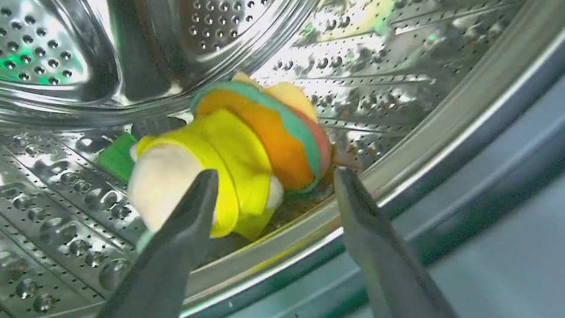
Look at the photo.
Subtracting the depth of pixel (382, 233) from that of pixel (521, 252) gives one inch.
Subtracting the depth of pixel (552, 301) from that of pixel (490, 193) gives one inch.
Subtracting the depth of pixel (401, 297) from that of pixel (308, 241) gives four inches.
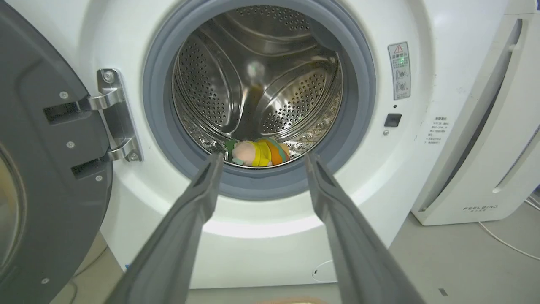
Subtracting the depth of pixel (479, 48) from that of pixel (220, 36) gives thirteen inches.
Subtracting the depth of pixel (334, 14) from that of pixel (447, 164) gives fifteen inches.
